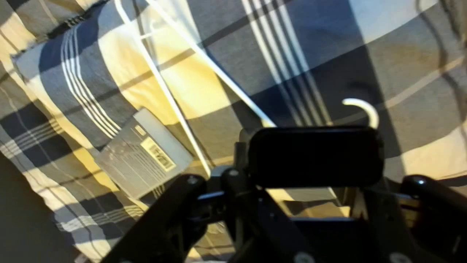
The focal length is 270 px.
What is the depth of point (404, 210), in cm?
11.4
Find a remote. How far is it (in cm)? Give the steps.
Pixel: (315, 157)
Edges: (248, 158), (384, 155)
Size in the image = √((384 - 248)² + (158 - 155)²) = 136 px
Actual size ≈ 5.1 cm
Distance from the camera = focal length · actual size / size in the image = 270 · 5.1 / 136 = 10.1 cm
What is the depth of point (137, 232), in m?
0.087
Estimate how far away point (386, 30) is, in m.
0.275
